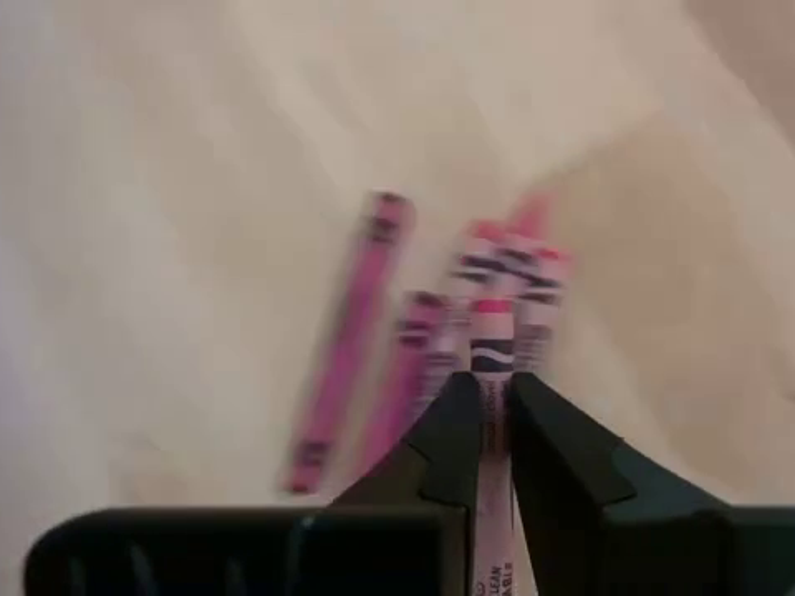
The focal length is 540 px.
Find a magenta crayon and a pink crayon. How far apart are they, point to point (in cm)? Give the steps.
Magenta crayon: pixel (388, 225), depth: about 14.7 cm
Pink crayon: pixel (403, 381), depth: about 14.2 cm
Gap across the image: about 4.2 cm
Depth gap = 14.7 - 14.2 = 0.5 cm
Distance = sqrt(gap across the image^2 + depth gap^2) = sqrt(4.2^2 + 0.5^2) = 4.2 cm
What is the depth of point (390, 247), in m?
0.15
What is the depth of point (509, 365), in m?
0.10
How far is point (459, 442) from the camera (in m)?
0.07
